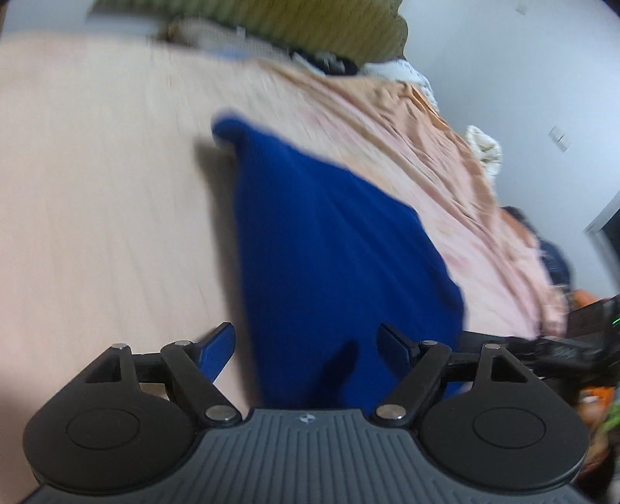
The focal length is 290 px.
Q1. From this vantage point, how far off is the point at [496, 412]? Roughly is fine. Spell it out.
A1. Five centimetres

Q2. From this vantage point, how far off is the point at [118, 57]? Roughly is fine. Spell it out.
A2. Thirty centimetres

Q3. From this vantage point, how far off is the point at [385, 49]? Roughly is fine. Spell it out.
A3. One hundred fifty centimetres

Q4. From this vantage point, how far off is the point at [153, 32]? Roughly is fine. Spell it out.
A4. Eighty-two centimetres

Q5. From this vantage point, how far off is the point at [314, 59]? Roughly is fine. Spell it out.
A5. Ninety-nine centimetres

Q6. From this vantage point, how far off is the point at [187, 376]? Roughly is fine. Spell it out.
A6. Seven centimetres

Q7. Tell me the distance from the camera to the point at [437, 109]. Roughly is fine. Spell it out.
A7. Eighty-nine centimetres

